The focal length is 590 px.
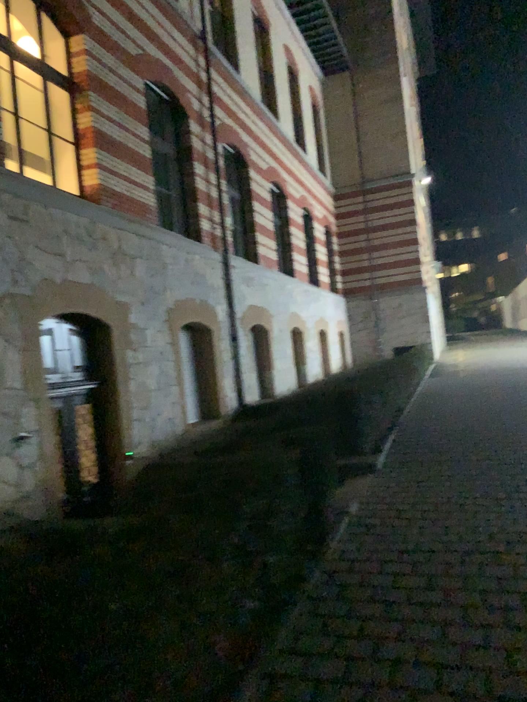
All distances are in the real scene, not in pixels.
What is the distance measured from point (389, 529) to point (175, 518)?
2396mm

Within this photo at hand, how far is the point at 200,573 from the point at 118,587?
58 cm

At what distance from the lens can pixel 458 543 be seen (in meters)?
4.02

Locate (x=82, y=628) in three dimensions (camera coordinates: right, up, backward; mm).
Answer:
(-558, -883, -1813)

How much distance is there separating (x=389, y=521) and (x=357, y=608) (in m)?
1.55

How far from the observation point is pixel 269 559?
3.17 m

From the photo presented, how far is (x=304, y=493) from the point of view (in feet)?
15.1

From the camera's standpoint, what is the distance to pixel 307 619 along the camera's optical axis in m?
3.11

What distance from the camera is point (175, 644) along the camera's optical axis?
233cm

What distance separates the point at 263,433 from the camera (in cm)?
463

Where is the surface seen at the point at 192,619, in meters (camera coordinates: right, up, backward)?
(-0.30, -1.20, -2.53)

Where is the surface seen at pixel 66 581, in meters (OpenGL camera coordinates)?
(-0.65, -0.79, -1.93)

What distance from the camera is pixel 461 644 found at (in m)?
2.76

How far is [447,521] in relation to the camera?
4.49 m

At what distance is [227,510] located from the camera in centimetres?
295
